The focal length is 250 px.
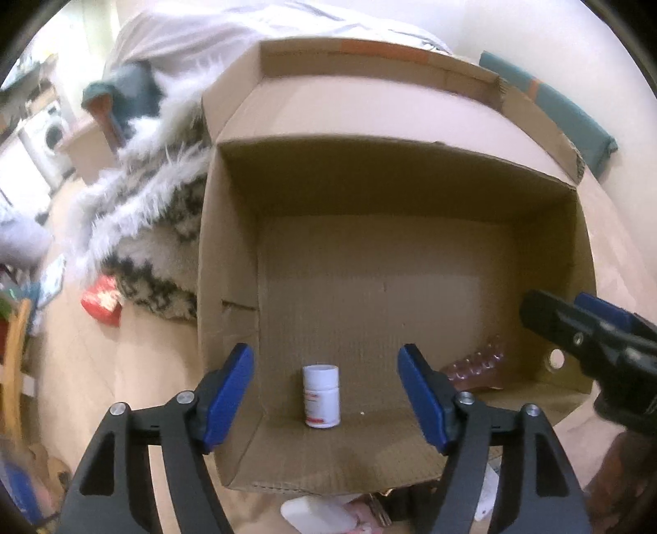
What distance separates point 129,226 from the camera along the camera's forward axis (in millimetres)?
165

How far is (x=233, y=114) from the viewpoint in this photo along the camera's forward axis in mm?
137

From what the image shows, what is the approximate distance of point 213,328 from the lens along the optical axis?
0.361 feet

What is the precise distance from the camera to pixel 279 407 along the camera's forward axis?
0.186 metres

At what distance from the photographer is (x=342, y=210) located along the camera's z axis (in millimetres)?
206

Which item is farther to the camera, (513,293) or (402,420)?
(513,293)

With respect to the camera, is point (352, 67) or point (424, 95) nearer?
point (424, 95)

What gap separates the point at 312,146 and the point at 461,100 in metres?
0.205

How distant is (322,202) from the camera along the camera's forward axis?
7.42 inches

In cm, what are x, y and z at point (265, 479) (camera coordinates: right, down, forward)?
(-3.2, 10.5, 9.9)

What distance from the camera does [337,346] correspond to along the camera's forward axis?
199 mm

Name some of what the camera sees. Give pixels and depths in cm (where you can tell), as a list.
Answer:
- red packet [103, 303]
- open cardboard box [411, 184]: 16.0 cm
- shaggy black-and-white rug [164, 246]: 17.2 cm
- small white pill bottle [322, 397]: 17.0 cm

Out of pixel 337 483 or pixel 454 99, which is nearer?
pixel 337 483

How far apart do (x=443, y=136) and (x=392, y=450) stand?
0.198 meters

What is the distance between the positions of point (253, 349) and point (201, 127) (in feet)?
0.654

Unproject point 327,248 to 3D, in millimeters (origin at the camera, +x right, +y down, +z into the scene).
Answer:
(1, -26, 212)

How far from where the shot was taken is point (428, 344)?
0.201 meters

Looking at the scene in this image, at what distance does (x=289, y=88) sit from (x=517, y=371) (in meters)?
0.345
